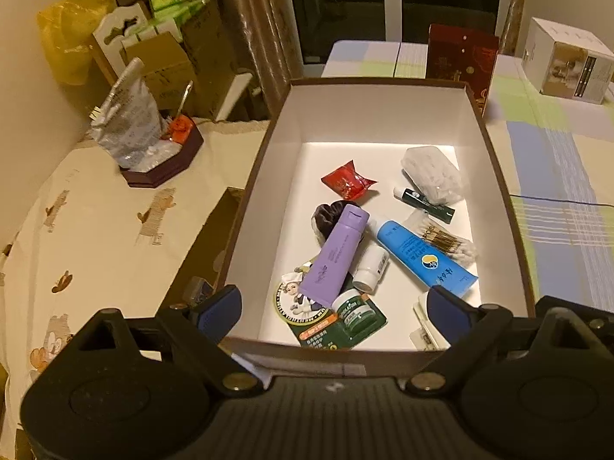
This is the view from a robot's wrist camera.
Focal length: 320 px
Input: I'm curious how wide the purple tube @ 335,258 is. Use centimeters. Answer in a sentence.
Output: For the purple tube @ 335,258, the width is 3.5 centimeters.
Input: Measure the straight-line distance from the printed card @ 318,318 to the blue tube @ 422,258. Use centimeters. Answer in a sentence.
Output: A straight line from the printed card @ 318,318 to the blue tube @ 422,258 would be 12.4 centimeters long.
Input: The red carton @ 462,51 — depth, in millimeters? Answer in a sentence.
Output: Along the camera's viewing axis, the red carton @ 462,51 is 396 millimeters out.
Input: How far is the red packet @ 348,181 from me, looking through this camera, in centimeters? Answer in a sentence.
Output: The red packet @ 348,181 is at a depth of 40.6 centimeters.
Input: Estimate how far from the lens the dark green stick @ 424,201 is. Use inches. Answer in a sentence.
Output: From where the picture was taken, the dark green stick @ 424,201 is about 15.5 inches away.
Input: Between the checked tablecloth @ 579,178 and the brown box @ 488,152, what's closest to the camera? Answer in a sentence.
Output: Checking the checked tablecloth @ 579,178 against the brown box @ 488,152, the one with less depth is the brown box.
